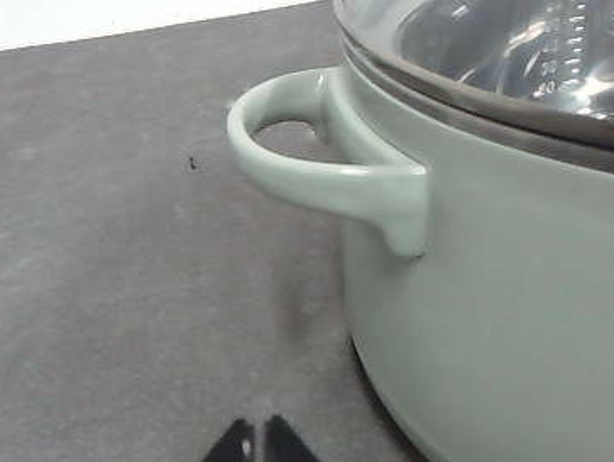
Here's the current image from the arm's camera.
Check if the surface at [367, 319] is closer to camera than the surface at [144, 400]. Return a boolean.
true
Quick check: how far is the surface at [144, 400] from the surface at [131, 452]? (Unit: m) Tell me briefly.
Around 0.028 metres.
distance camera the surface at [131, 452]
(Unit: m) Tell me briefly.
About 0.282 metres from the camera.
